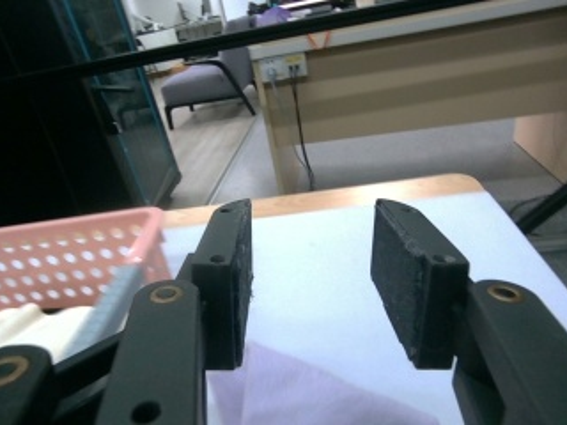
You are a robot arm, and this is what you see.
* **depth to the lilac sock at (307, 394) (cm):** 21
* **nearer of pixel (0, 41) and pixel (178, 23):** pixel (0, 41)
* **distance from the lilac sock at (307, 394) to pixel (300, 61) (cm):** 129
* **pixel (300, 61) z distance from camera (cm):** 134
